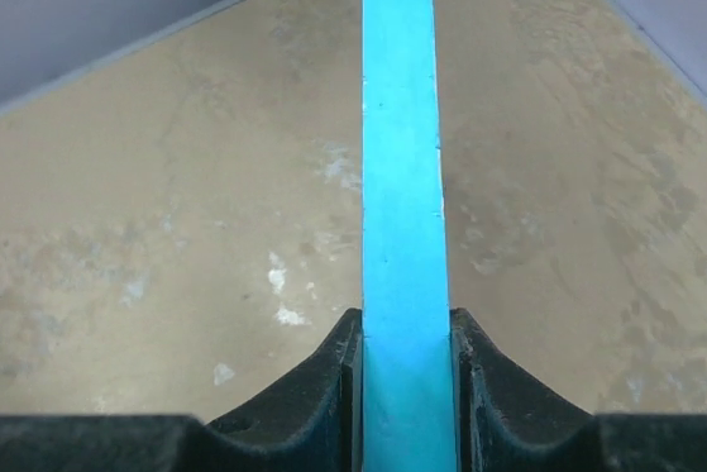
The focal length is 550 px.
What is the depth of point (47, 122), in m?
0.52
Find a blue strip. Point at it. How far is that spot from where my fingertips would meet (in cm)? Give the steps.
Where the fingertips would meet: pixel (409, 318), depth ≈ 15.0 cm
Blue strip: pixel (410, 418), depth ≈ 12.5 cm
Ahead = object depth - fingertip depth = 12.5 - 15.0 = -2.5 cm
Right of the fingertips ≈ 0.1 cm
Down from the fingertips ≈ 2.0 cm
Distance = √(ahead² + right² + down²) = √((-2.5)² + 0.1² + 2.0²) = 3.2 cm
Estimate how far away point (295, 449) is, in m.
0.06
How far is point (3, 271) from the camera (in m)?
0.47
